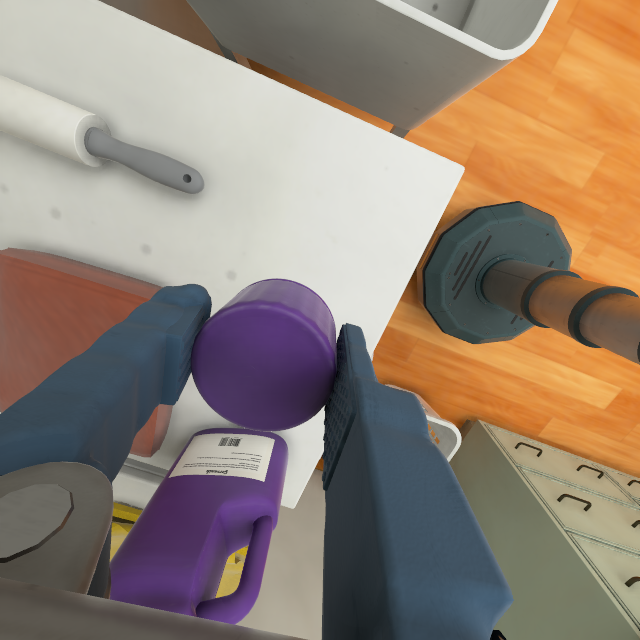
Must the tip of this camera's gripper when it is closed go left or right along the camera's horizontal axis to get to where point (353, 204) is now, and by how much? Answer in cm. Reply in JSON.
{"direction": "right", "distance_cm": 3.4}

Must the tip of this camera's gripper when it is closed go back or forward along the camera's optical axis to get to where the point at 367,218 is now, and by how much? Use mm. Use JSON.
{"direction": "forward", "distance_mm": 204}

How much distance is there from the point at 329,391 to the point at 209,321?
52 mm

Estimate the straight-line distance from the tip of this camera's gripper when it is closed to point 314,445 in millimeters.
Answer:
375

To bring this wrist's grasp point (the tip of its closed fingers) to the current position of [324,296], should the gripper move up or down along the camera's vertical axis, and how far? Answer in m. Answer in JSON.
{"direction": "up", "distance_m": 0.047}

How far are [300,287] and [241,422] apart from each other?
6.3 cm

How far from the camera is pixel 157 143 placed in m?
0.329

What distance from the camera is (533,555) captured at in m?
0.908

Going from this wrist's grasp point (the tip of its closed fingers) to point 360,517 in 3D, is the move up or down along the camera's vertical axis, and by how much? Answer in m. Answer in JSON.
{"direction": "down", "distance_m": 0.022}

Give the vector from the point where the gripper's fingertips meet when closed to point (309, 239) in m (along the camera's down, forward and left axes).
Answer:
(-0.117, 0.215, 0.020)

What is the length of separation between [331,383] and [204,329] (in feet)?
0.168

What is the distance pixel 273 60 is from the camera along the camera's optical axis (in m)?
0.520

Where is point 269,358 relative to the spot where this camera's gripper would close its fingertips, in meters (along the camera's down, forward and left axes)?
(-0.001, -0.038, 0.025)

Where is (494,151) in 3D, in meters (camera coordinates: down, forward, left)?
(-0.624, 1.052, -0.647)

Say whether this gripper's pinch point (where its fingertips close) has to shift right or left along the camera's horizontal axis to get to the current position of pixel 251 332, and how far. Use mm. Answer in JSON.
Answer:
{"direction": "left", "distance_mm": 31}

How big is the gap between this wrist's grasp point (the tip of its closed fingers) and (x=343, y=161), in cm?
27.2

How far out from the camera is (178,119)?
32.0cm

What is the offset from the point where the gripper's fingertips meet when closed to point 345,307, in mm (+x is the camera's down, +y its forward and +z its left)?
(-32, 243, -28)

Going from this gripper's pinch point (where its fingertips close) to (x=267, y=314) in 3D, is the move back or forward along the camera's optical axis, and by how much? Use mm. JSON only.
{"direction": "back", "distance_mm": 43}

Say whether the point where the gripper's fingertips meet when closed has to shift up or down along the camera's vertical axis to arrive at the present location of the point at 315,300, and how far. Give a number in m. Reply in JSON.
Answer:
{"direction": "up", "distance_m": 0.024}
